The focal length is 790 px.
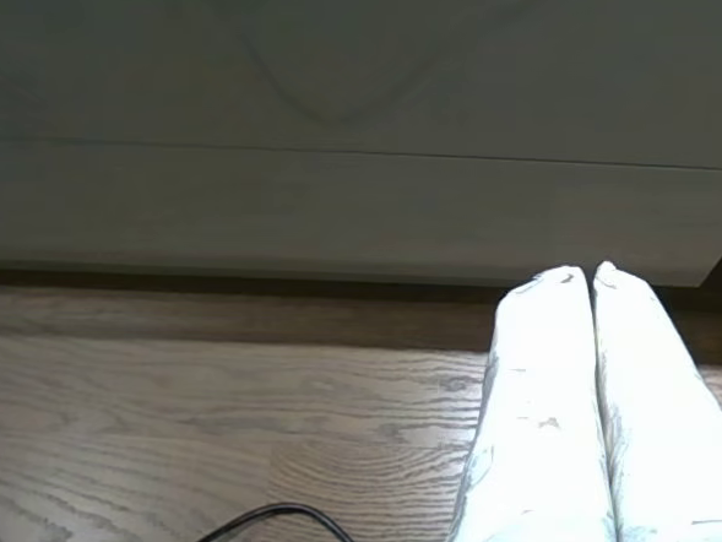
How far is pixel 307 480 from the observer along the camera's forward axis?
86.3cm

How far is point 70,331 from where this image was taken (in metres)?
0.97

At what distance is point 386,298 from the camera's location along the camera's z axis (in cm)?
92.7

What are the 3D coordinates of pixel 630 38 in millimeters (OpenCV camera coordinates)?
(157, -136, 450)

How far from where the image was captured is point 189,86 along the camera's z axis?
0.56m

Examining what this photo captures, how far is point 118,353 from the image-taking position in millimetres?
952

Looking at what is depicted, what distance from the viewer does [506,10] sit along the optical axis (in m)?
0.45

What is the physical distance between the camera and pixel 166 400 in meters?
0.92

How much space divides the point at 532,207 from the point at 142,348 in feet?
1.65

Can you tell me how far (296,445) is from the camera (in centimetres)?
88.0

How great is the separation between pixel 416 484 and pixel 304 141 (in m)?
0.41

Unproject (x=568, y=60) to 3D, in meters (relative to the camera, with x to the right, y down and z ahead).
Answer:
(0.126, -0.128, 0.477)

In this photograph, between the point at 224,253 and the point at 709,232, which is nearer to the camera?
the point at 709,232

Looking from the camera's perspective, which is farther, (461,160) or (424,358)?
(424,358)

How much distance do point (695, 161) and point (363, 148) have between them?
24.8 centimetres

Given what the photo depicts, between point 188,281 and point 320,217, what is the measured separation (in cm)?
29.8

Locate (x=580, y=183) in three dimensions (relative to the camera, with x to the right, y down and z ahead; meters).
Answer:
(0.174, -0.070, 0.613)

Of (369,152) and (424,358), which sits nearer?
(369,152)

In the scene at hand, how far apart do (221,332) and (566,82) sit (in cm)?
56.4

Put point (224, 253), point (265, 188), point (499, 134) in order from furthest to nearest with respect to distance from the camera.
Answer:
point (224, 253), point (265, 188), point (499, 134)

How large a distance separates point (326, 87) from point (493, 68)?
0.11 m

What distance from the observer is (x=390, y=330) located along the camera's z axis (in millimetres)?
914

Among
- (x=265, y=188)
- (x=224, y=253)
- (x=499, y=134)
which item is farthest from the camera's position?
(x=224, y=253)
